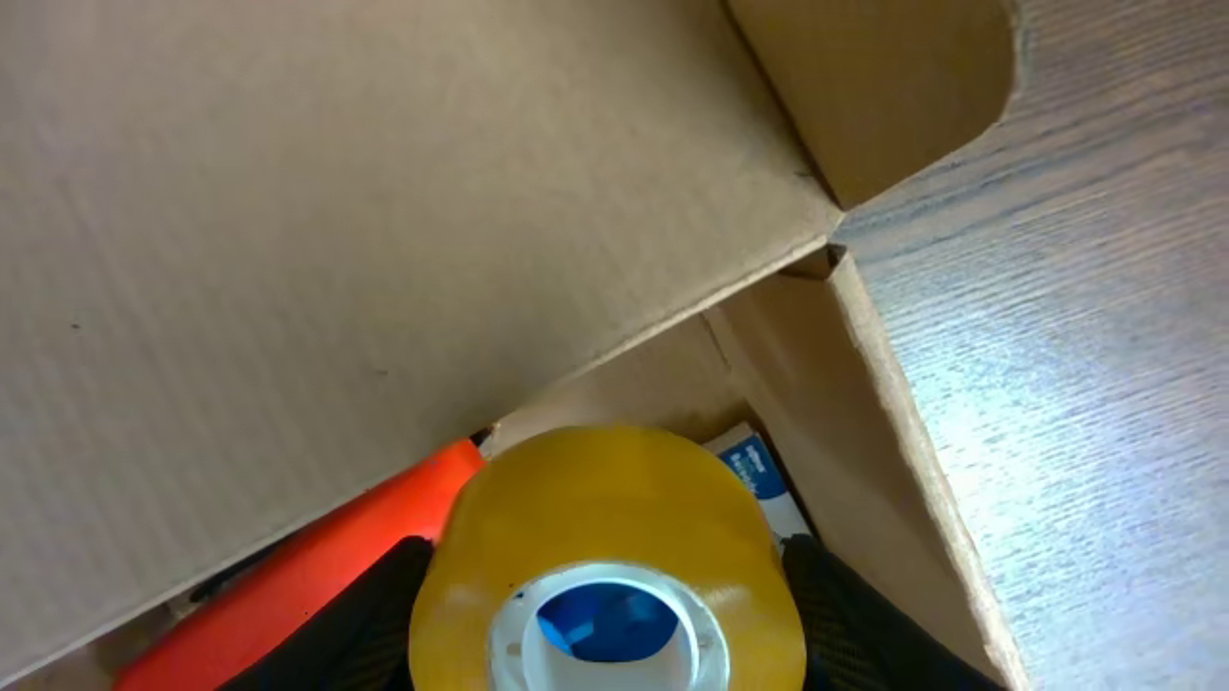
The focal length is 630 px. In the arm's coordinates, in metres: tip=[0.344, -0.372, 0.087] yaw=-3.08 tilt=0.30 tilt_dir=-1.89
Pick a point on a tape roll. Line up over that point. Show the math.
Tape roll: pixel (603, 500)
Going straight down, the gripper lands at: (609, 567)
Gap right in the image ≈ -0.002 m
Gap up in the image ≈ 0.018 m
Image right, in the arm's axes = (cos(yaw), sin(yaw)) = (cos(-3.08), sin(-3.08)) = (-0.998, -0.062)
Image up, in the arm's axes = (-sin(yaw), cos(yaw)) = (0.062, -0.998)
Move = gap right · image right + gap up · image up = -0.002 · (-0.998, -0.062) + 0.018 · (0.062, -0.998) = (0.003, -0.018) m
New position = tip + move = (0.344, -0.372) + (0.003, -0.018) = (0.347, -0.390) m
Length of the move = √(0.003² + (-0.018)²) = 0.018 m
Lined up before the move (within 0.02 m)? 0.018 < 0.02, so yes
